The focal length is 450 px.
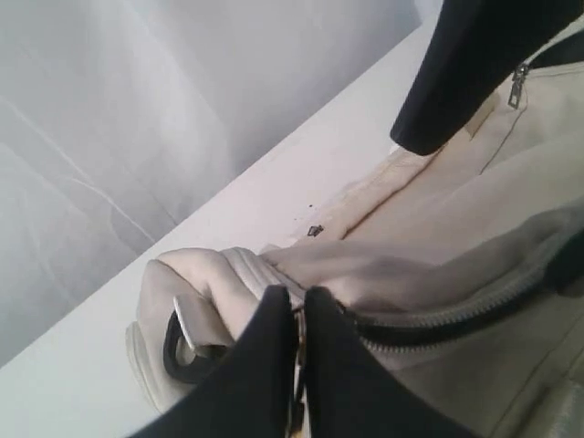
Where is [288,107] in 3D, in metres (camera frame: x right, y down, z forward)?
(-0.004, -0.176, 0.860)

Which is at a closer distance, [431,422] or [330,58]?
[431,422]

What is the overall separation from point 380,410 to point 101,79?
2.209ft

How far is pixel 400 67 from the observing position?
0.819 metres

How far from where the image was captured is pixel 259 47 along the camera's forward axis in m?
0.778

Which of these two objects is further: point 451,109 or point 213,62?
point 213,62

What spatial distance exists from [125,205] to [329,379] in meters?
0.721

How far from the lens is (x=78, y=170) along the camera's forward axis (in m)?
0.673

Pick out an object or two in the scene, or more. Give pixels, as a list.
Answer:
- black D-ring (178, 347)

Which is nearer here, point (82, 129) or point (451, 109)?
point (451, 109)

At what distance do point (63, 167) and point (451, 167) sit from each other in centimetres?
53.6

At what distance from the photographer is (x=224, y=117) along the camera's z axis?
0.790 metres

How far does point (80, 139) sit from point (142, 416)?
398 millimetres

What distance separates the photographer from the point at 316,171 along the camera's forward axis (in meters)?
0.679

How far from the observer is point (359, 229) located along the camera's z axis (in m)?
0.458

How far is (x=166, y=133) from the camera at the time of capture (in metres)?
0.737

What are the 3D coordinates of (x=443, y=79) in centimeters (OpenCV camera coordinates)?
(4.5, -3.5, 13.3)

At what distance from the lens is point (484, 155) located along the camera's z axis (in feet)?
1.334
